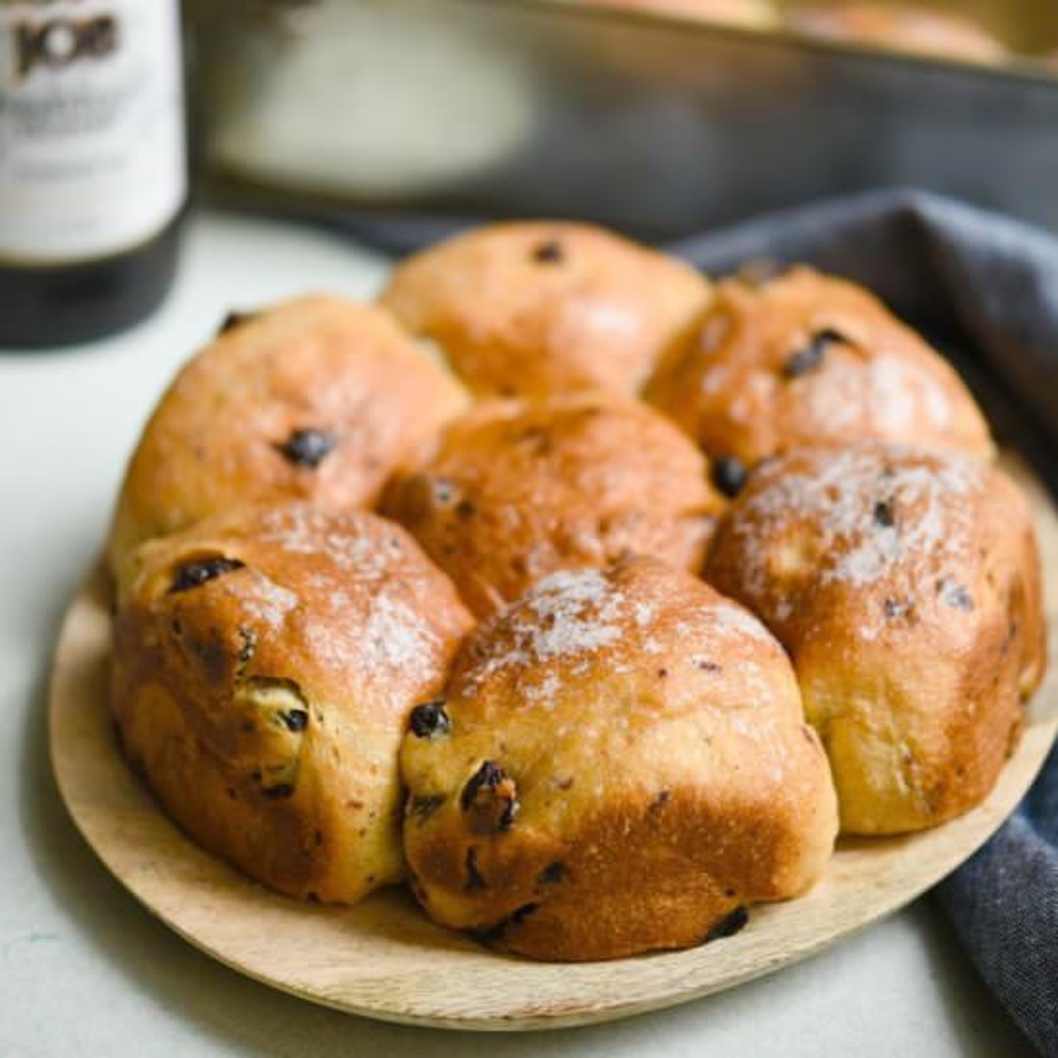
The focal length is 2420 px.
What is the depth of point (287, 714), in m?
0.461
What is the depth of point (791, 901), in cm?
46.7
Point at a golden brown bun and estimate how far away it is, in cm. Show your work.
Position in the image: (616, 770)
Opposite edges: (404, 839), (801, 708)
Apparent span = √((801 - 404)² + (839 - 708)²) = 418 px
Real span ≈ 7.8 cm
Depth = focal length · real span / apparent span = 2420 · 7.8 / 418 = 45.2 cm
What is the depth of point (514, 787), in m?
0.449
